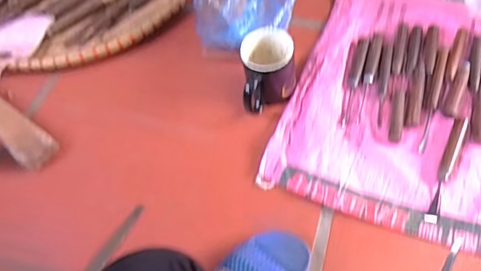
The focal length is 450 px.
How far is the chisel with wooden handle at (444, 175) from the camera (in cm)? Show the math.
Opposite edges: (464, 116), (428, 222)
Real size ≈ 16.0 cm
Size in pixels = √((464 − 428)² + (222 − 116)²) = 112 px
Depth = focal length × real size ÷ size in pixels = 450 × 16.0 ÷ 112 = 64.3 cm
